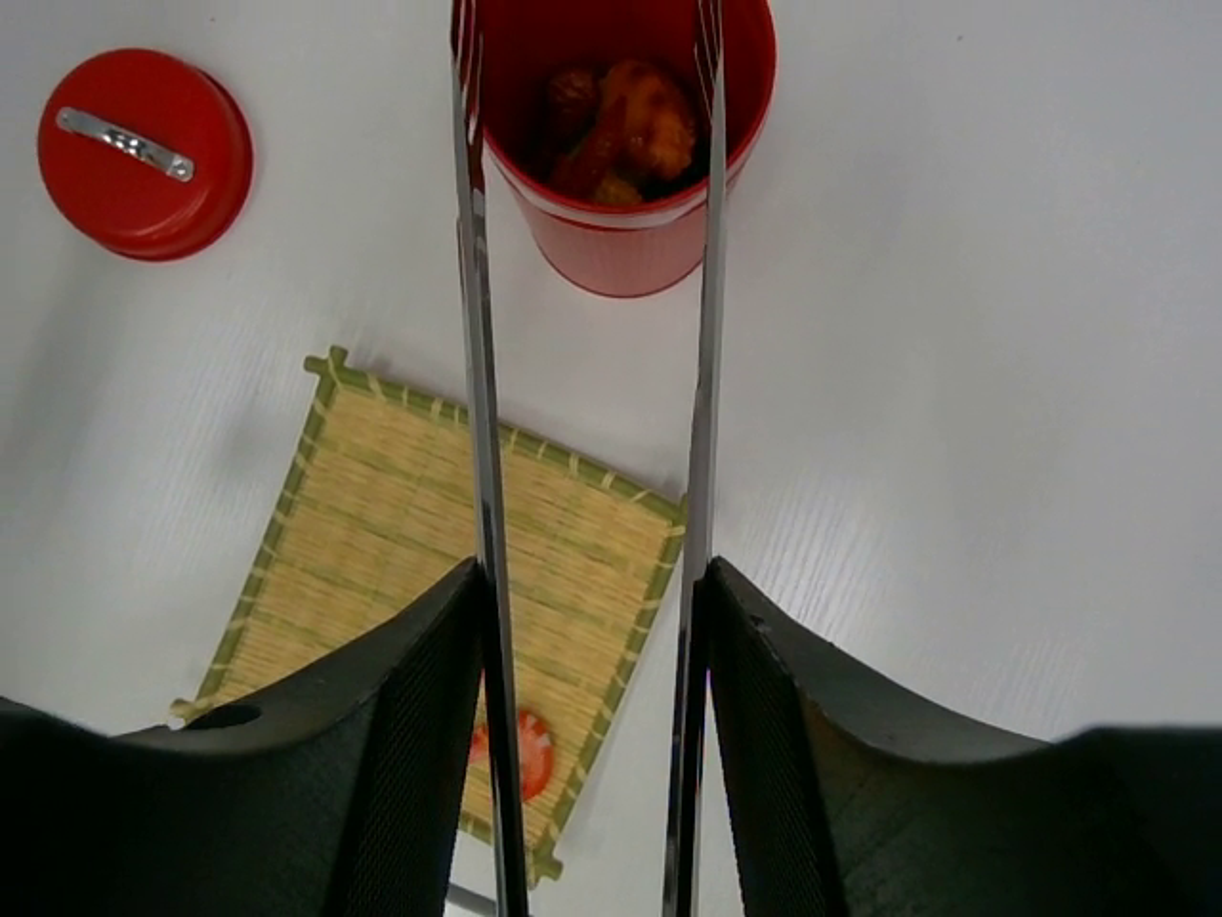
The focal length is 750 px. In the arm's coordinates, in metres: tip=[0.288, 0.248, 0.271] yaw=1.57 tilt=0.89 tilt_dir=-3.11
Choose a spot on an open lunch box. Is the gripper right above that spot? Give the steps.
Open lunch box: at (615, 239)
Spot straight below the gripper: (614, 511)
Offset right in the picture ≈ 0.001 m
Offset up in the picture ≈ 0.108 m
Picture right, in the arm's axes = (cos(yaw), sin(yaw)) = (cos(1.57), sin(1.57)) = (0.001, 1.000)
Picture up, in the arm's axes = (-sin(yaw), cos(yaw)) = (-1.000, 0.001)
Move = offset right * picture right + offset up * picture up = 0.001 * (0.001, 1.000) + 0.108 * (-1.000, 0.001) = (-0.108, 0.001) m
Goal = tip + move = (0.288, 0.248) + (-0.108, 0.001) = (0.180, 0.249) m
Distance to move = sqrt((-0.108)^2 + 0.001^2) = 0.108 m
Lined up (within 0.02 m)? 0.108 >= 0.02, so no
